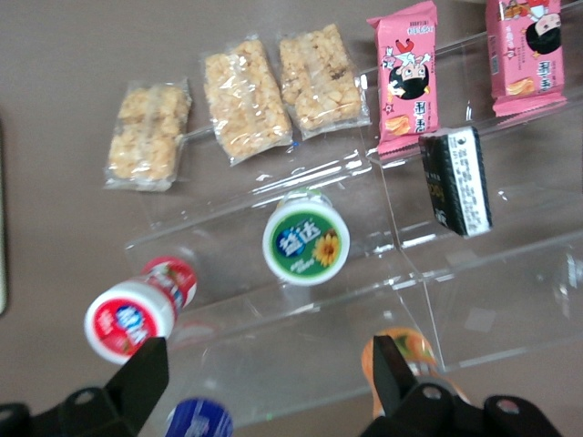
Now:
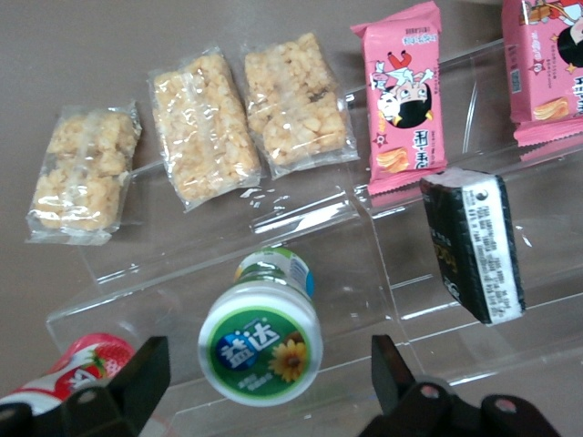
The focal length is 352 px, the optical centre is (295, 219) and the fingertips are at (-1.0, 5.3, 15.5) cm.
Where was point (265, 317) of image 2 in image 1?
[311, 218]
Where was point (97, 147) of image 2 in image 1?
[159, 114]
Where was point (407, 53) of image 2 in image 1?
[411, 40]
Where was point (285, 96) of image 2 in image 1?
[313, 74]
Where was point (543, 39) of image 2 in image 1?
[515, 32]
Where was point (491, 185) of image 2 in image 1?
[468, 133]
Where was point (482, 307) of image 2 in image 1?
[461, 223]
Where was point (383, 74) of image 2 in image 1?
[391, 57]
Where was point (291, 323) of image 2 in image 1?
[328, 222]
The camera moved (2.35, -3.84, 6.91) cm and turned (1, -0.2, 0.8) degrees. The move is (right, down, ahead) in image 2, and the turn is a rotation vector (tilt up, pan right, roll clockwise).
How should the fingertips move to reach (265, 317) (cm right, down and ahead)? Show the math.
Match in image 1: (311, 218)
Lens distortion: small
Without the rotation = (311, 218) rotated by (-1, 0.2, -0.8) degrees = (312, 224)
Disparity in y = 224 - 317 = -93 px
Pixels from centre = 224 - 219 = 5 px
Depth = (focal length × move down - pixels from centre × move ahead) / disparity = (352 × (-3.84) - 5 × 6.91) / (-93) = (-1351.68 - 34.55) / (-93) = -1386.23 / (-93) = 14.9 cm
Right of the camera = (x - centre x) × depth / focal length = (265 - 295) × 14.9 / 352 = -1.3 cm
Down from the camera = (y - centre y) × depth / focal length = (317 - 219) × 14.9 / 352 = 4.1 cm
Offset = (right, down, depth) - fingertips = (-1.3, 4.1, 14.9) - (-1.0, 5.3, 15.5) = (-0.3, -1.2, -0.6) cm
Would the fingertips close on that exact spot? maybe
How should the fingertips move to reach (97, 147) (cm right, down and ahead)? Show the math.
Match in image 1: (159, 114)
Lens distortion: small
Without the rotation = (159, 114) rotated by (-1, 0.2, -0.8) degrees = (160, 123)
Disparity in x = 160 - 97 = 63 px
Pixels from centre = 160 - 295 = -135 px
Depth = (focal length × move right - pixels from centre × move ahead) / disparity = (352 × 2.35 - (-135) × 6.91) / 63 = (827.2 - (-932.85)) / 63 = 1760.05 / 63 = 27.9 cm
Right of the camera ≈ -15.9 cm
Down from the camera ≈ -5.7 cm
Offset = (right, down, depth) - fingertips = (-15.9, -5.7, 27.9) - (-1.0, 5.3, 15.5) = (-14.9, -11.0, 12.4) cm
Would the fingertips close on that exact spot? no
